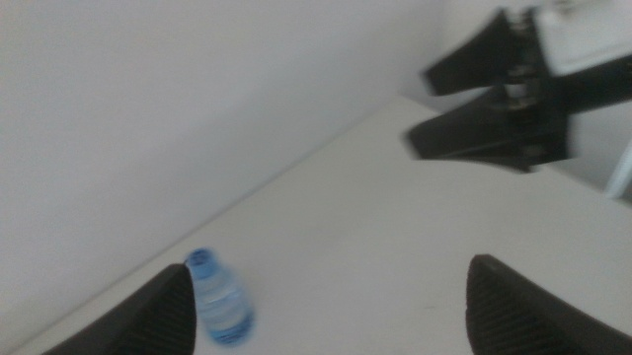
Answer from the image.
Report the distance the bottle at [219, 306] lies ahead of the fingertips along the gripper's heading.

13.2 inches

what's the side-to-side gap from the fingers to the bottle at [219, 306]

left 4.6 inches

